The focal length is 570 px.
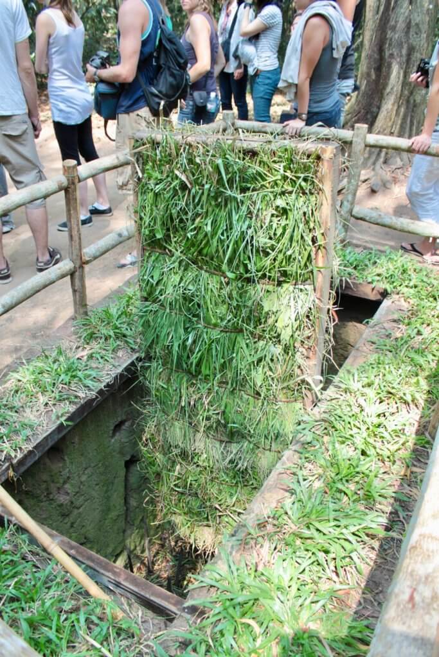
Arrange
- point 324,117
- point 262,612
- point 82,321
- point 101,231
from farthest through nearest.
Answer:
point 101,231
point 324,117
point 82,321
point 262,612

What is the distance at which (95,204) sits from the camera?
5578 millimetres

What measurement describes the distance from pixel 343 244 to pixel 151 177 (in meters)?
1.83

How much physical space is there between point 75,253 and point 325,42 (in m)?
2.09

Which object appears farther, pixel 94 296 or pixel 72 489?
pixel 94 296

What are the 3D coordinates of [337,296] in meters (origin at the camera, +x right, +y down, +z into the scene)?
(0.85, -0.23, 4.15)

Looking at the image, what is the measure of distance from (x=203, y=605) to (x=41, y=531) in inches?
29.3

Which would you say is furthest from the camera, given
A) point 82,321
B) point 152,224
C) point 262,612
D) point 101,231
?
point 101,231

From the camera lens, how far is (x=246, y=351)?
286cm

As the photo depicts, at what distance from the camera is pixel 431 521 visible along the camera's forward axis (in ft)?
4.49

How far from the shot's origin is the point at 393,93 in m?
6.05

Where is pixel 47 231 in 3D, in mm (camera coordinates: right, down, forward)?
(-1253, -704, 4184)

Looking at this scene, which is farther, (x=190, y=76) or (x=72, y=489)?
(x=190, y=76)

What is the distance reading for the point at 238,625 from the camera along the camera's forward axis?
1.91 m

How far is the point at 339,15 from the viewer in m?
3.61

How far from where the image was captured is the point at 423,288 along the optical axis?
150 inches

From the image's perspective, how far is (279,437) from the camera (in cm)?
300

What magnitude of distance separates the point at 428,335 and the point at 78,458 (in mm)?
2135

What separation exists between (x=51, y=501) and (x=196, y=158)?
1991 mm

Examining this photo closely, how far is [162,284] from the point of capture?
3051mm

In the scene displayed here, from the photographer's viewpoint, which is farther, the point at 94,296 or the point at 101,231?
the point at 101,231

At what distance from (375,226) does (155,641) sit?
444cm

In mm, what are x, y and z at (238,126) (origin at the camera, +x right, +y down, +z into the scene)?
(137, -1435, 4082)
